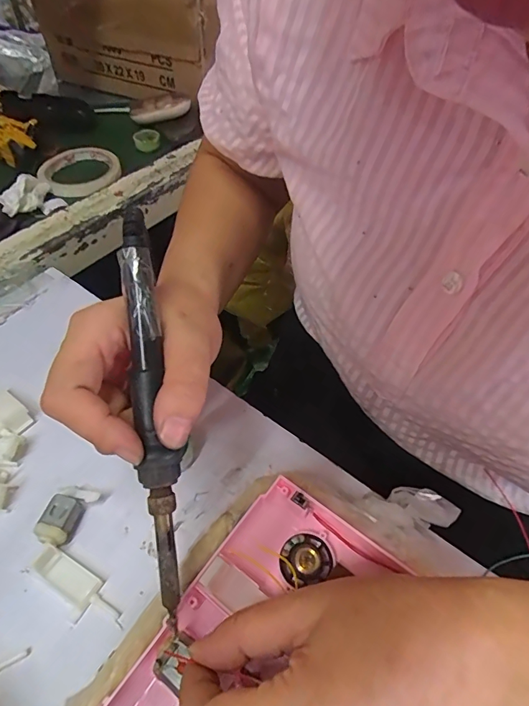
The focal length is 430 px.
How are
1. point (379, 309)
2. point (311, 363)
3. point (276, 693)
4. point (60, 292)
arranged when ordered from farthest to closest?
point (311, 363), point (60, 292), point (379, 309), point (276, 693)

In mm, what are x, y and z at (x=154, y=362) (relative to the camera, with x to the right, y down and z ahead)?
(-52, 5, 202)

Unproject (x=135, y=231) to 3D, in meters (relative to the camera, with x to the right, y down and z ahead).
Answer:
(-0.064, -0.060, 0.211)

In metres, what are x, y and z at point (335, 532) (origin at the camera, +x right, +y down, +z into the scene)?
(0.040, 0.101, 0.241)

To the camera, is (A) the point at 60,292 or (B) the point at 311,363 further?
(B) the point at 311,363

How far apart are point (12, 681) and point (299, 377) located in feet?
1.085

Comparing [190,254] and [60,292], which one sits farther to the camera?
[60,292]

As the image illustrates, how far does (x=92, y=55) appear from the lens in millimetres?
655

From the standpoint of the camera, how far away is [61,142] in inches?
21.92

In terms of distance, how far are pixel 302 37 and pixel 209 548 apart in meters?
0.260

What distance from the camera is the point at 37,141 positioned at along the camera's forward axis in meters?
0.541

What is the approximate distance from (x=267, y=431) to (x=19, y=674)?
19.4cm

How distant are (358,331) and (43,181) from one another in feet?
1.423

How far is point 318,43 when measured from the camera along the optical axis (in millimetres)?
202

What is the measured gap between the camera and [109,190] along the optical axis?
1.593 feet

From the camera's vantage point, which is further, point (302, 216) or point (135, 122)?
point (135, 122)

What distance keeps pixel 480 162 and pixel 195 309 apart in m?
0.154

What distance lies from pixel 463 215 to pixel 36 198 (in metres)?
0.450

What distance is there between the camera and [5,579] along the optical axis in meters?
0.255

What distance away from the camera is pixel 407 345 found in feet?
0.784

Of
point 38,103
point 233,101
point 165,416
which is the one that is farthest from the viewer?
point 38,103

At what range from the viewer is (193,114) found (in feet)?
1.971

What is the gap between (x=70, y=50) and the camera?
2.129ft
